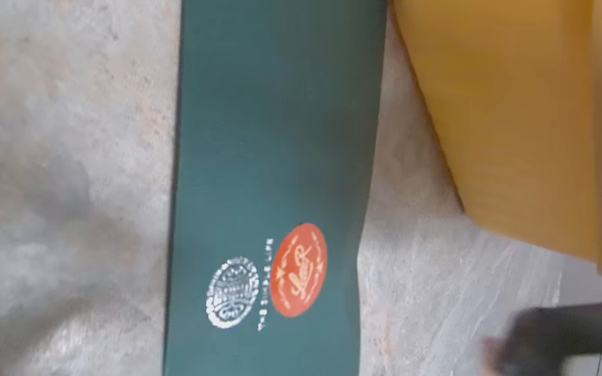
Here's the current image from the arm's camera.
Which is nearer to us in this shot, pixel (287, 100) or pixel (461, 17)? Format: JSON
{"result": "pixel (287, 100)"}

Which is nearer to us in this shot, pixel (16, 162) or pixel (375, 51)? Format: JSON
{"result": "pixel (16, 162)"}

Range to pixel (173, 212), in mm? Format: JSON
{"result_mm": 114}

Let me know the depth of pixel (200, 102). Report lengths in mm. Format: JSON
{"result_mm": 115}

How far from pixel (163, 239) is pixel (375, 51), in mm? Format: JSON
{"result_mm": 117}

please estimate depth for pixel (163, 239)
Report lengths in mm. Format: JSON
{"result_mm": 113}

